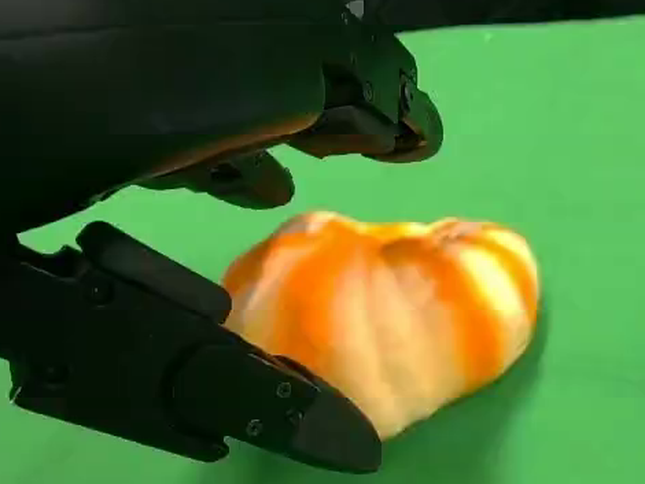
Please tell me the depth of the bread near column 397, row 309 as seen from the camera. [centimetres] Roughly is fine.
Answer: It's about 15 cm away.
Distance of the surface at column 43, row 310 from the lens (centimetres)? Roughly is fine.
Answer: The camera is 8 cm from the surface at column 43, row 310.
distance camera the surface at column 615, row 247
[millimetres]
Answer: Roughly 211 mm.
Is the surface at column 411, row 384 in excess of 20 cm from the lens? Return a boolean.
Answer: false
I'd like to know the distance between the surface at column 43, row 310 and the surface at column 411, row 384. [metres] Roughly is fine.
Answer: I'd say 0.10 m.
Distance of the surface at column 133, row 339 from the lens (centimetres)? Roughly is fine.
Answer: Maybe 9 cm.
